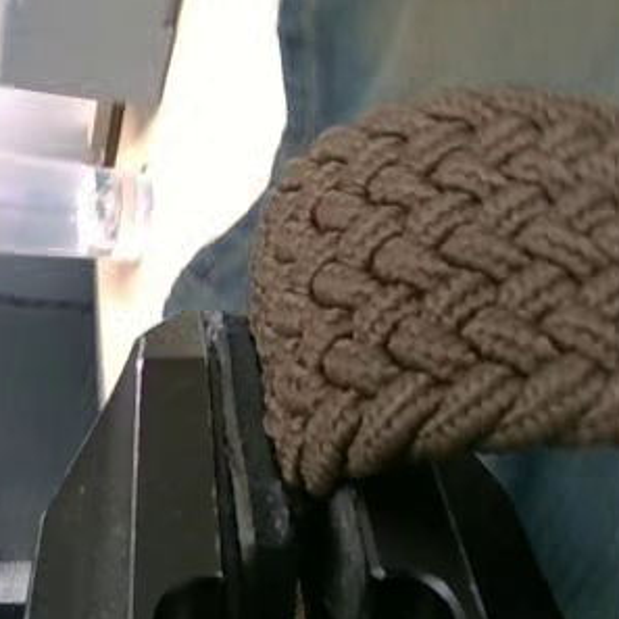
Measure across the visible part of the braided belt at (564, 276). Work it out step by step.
Real size ≈ 2.7 cm
Endpoints: (558, 94), (571, 446)
Apparent size = sqrt((571 - 558)^2 + (446 - 94)^2) = 352 px
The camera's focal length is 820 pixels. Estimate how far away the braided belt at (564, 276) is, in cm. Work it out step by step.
Depth = focal length * real size / apparent size = 820 * 2.7 / 352 = 6.3 cm
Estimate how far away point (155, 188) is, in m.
0.651
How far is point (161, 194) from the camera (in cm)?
63.6
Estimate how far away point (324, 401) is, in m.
0.061
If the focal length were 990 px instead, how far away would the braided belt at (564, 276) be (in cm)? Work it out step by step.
Depth = focal length * real size / apparent size = 990 * 2.7 / 352 = 7.6 cm
